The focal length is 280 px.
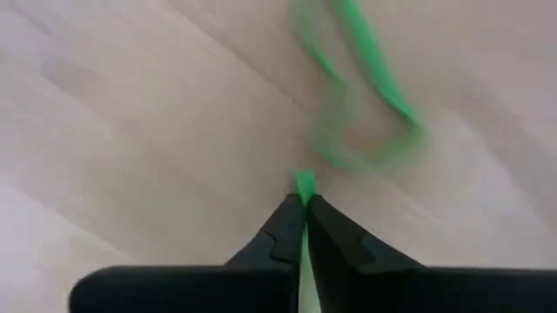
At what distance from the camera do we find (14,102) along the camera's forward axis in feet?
0.329

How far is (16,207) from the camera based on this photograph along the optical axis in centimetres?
11.3

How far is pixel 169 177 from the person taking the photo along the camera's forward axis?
0.358 ft

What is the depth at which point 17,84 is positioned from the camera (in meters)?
0.098

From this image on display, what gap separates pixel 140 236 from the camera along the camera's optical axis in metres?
0.117

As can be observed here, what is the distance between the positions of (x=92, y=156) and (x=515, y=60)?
0.156 m

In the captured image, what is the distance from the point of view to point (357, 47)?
0.311ft

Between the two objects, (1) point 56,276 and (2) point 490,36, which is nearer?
(2) point 490,36

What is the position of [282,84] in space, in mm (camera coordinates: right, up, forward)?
(1, 26, 99)

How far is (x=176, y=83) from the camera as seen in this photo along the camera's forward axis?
98 millimetres

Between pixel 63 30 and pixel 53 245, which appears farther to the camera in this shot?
pixel 53 245

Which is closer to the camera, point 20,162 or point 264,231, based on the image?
point 264,231

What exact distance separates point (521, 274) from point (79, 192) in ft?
0.438

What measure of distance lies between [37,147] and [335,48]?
115mm

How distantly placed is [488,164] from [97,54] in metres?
0.148

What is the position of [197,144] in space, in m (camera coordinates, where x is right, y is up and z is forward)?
(-0.031, 0.005, 0.105)

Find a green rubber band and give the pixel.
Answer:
[361, 87]

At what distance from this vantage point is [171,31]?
9.3 cm
